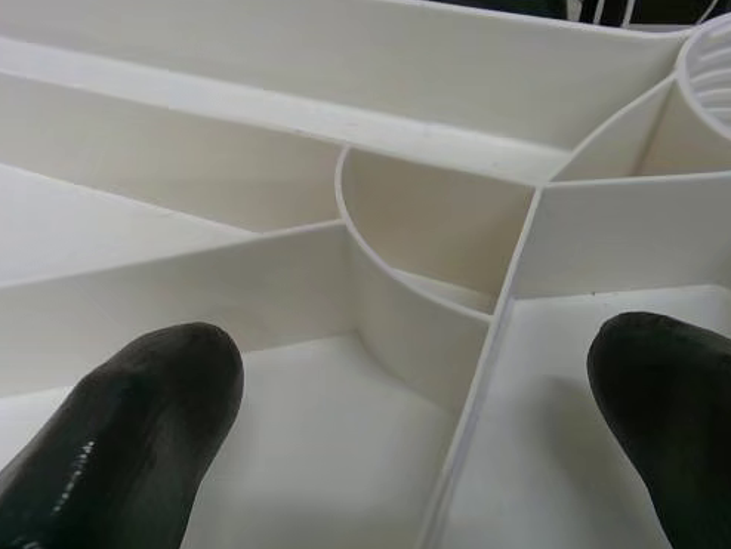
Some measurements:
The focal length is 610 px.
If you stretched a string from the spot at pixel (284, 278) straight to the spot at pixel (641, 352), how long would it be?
6.1 centimeters

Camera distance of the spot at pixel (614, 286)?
12.4 centimeters

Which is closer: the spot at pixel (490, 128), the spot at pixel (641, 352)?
The spot at pixel (641, 352)

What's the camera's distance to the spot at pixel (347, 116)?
17.8 centimeters

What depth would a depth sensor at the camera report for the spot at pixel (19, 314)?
11.2 centimeters

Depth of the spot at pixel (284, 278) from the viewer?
11.2 centimeters

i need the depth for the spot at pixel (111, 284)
10.9 centimeters

